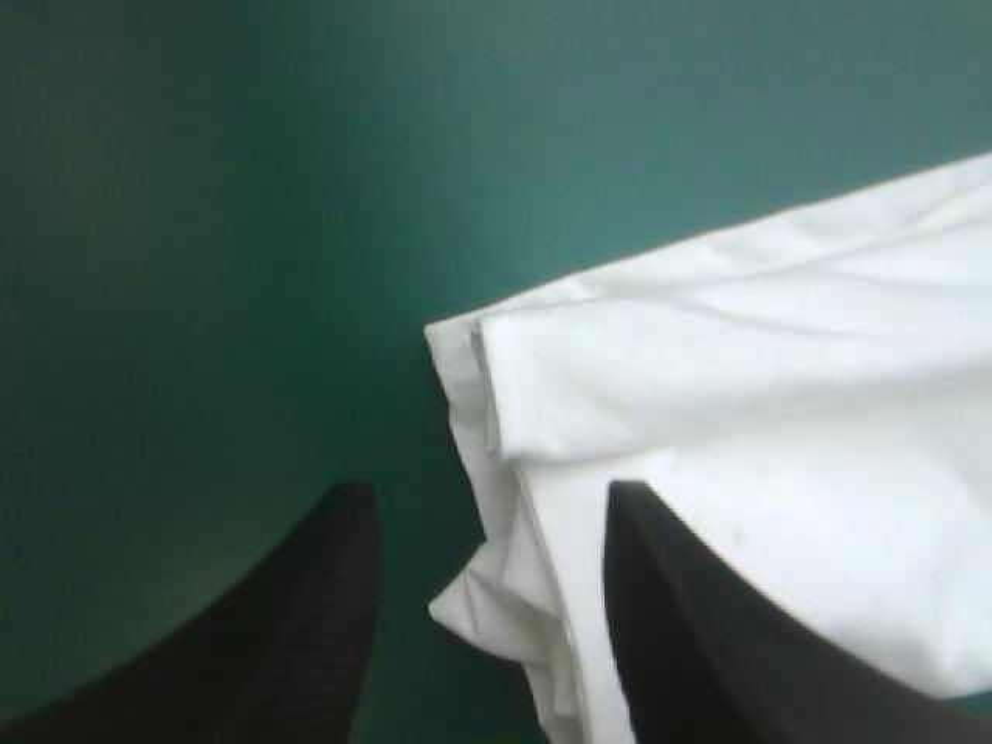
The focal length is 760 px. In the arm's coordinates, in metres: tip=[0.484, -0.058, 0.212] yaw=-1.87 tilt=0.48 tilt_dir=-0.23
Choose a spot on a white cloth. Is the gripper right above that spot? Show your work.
White cloth: pixel (783, 368)
Going straight down, the gripper lands at: (509, 483)
Error right in the image ≈ 0.079 m
Error up in the image ≈ 0.031 m
Image right, in the arm's axes = (cos(yaw), sin(yaw)) = (cos(-1.87), sin(-1.87)) = (-0.295, -0.956)
Image up, in the arm's axes = (-sin(yaw), cos(yaw)) = (0.956, -0.295)
Move = error right × image right + error up × image up = 0.079 × (-0.295, -0.956) + 0.031 × (0.956, -0.295) = (0.006, -0.085) m
Target = tip + move = (0.484, -0.058) + (0.006, -0.085) = (0.490, -0.143) m
Distance to move = √(0.006² + (-0.085)²) = 0.085 m
Lined up (within 0.02 m)? 0.085 ≥ 0.02, so no
